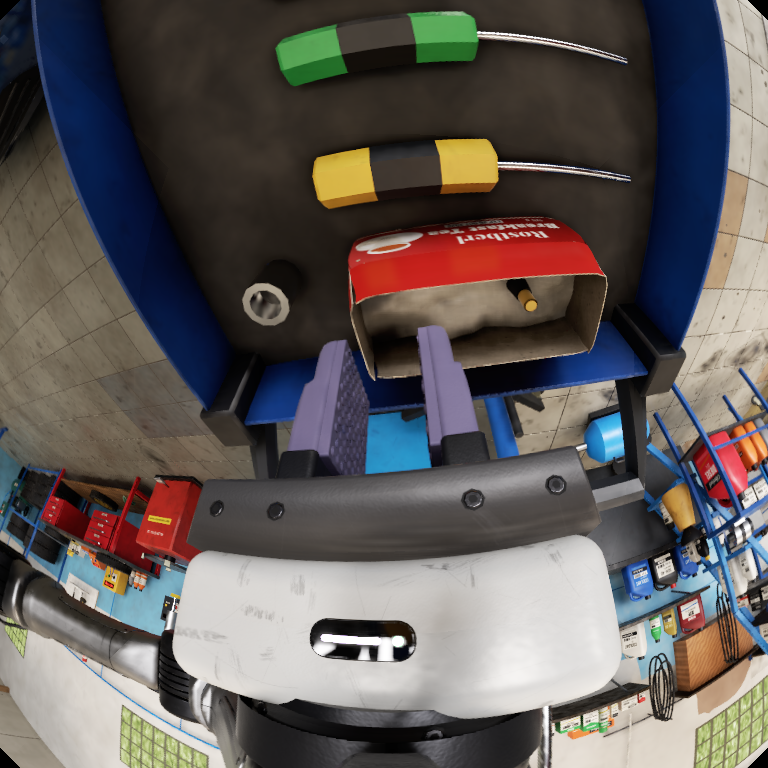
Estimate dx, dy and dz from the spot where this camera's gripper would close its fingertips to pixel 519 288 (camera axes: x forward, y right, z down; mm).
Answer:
(33, 74, -48)

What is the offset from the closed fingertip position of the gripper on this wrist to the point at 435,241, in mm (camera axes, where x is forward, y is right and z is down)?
(30, 25, -72)

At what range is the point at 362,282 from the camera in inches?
5.82

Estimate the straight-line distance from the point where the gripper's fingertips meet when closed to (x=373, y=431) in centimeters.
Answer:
135.2

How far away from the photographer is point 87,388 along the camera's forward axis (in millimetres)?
1500

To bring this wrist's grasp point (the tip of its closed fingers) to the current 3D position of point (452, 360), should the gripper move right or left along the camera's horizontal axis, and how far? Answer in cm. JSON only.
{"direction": "right", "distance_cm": 1.9}

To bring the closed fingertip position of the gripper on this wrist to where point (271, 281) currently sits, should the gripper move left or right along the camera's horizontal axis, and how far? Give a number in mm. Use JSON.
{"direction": "left", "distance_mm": 72}

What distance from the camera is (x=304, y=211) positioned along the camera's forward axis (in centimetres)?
18.1

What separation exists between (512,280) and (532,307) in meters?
0.02

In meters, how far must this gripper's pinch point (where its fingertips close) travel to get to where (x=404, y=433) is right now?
1.31

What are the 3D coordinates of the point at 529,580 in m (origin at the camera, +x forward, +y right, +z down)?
(0.044, 0.025, 0.034)

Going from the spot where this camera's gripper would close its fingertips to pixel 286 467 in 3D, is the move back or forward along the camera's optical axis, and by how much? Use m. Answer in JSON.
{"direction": "back", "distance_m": 0.051}

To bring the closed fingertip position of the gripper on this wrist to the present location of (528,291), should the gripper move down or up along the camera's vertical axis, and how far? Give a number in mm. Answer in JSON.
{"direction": "up", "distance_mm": 46}

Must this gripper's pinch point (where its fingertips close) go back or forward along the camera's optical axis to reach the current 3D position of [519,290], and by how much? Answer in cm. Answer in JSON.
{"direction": "forward", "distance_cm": 3.3}

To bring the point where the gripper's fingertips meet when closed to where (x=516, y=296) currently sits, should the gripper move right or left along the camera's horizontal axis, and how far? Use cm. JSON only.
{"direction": "right", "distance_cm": 7.3}

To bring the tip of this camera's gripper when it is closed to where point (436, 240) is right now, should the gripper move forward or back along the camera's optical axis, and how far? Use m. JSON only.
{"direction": "forward", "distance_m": 0.030}

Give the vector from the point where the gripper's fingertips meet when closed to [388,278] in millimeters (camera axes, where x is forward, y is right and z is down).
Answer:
(13, -1, -44)

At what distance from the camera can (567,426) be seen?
1.62 metres
